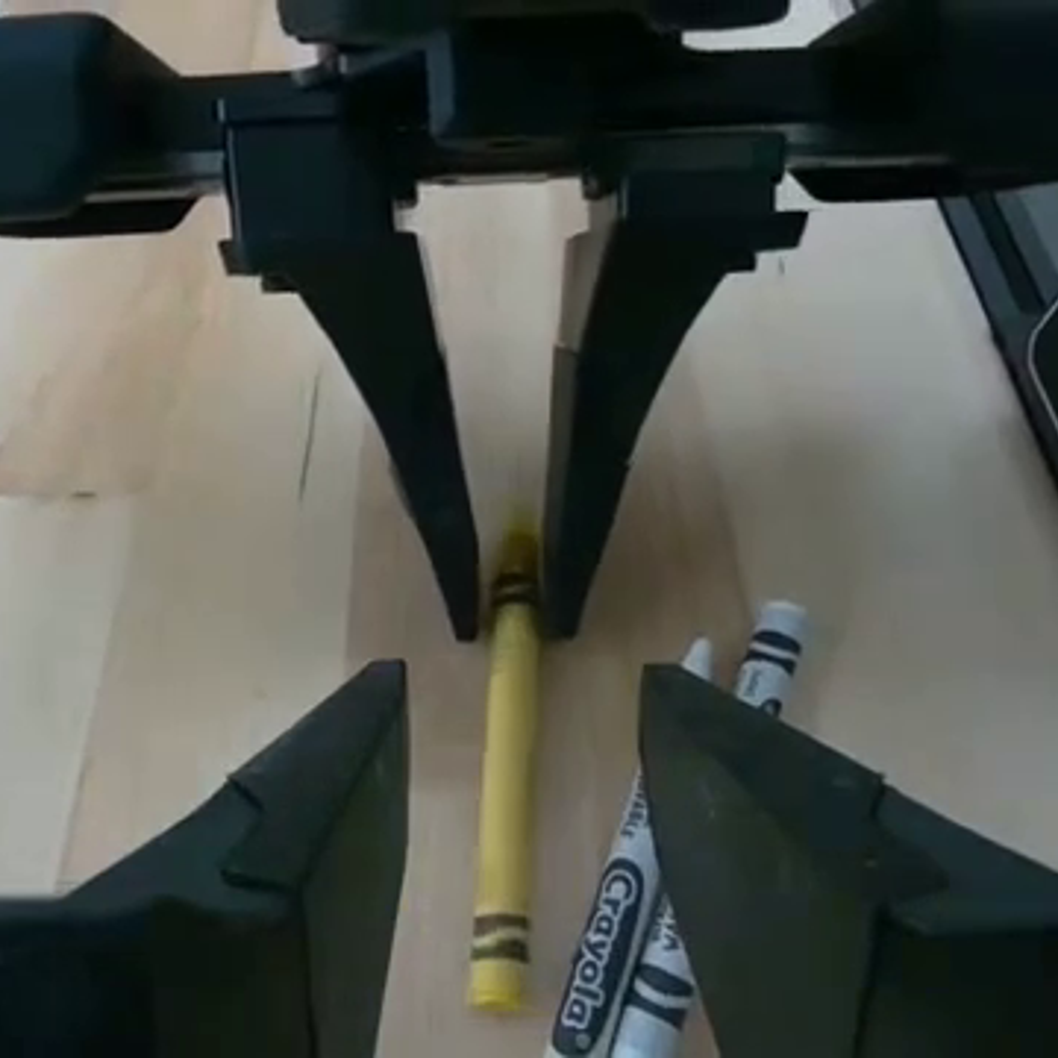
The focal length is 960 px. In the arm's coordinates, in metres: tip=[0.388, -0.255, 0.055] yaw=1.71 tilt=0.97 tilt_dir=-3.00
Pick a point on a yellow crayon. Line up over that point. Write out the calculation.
Yellow crayon: pixel (501, 924)
Spot straight below the gripper: (507, 840)
Error right in the picture ≈ -0.001 m
Error up in the picture ≈ -0.013 m
Picture right, in the arm's axes = (cos(yaw), sin(yaw)) = (cos(1.71), sin(1.71)) = (-0.139, 0.990)
Picture up, in the arm's axes = (-sin(yaw), cos(yaw)) = (-0.990, -0.139)
Move = error right × picture right + error up × picture up = -0.001 × (-0.139, 0.990) + (-0.013) × (-0.990, -0.139) = (0.013, 0.001) m
New position = tip + move = (0.388, -0.255) + (0.013, 0.001) = (0.401, -0.254) m
Length of the move = √(0.013² + 0.001²) = 0.013 m
Lined up before the move (within 0.02 m)? 0.013 < 0.02, so yes
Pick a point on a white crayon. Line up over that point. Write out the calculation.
White crayon: pixel (630, 871)
Spot straight below the gripper: (507, 840)
Error right in the picture ≈ 0.018 m
Error up in the picture ≈ -0.006 m
Picture right, in the arm's axes = (cos(yaw), sin(yaw)) = (cos(1.71), sin(1.71)) = (-0.139, 0.990)
Picture up, in the arm's axes = (-sin(yaw), cos(yaw)) = (-0.990, -0.139)
Move = error right × picture right + error up × picture up = 0.018 × (-0.139, 0.990) + (-0.006) × (-0.990, -0.139) = (0.003, 0.019) m
New position = tip + move = (0.388, -0.255) + (0.003, 0.019) = (0.391, -0.236) m
Length of the move = √(0.003² + 0.019²) = 0.019 m
Lined up before the move (within 0.02 m)? 0.019 < 0.02, so yes
